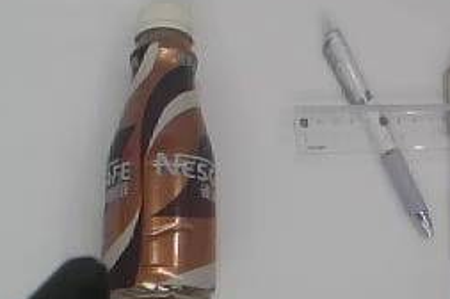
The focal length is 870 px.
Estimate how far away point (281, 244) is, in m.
0.490
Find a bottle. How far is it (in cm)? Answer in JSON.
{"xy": [160, 223], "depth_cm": 42.2}
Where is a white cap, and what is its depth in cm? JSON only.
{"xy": [164, 15], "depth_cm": 48.3}
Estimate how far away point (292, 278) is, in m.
0.484
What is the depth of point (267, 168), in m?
0.504
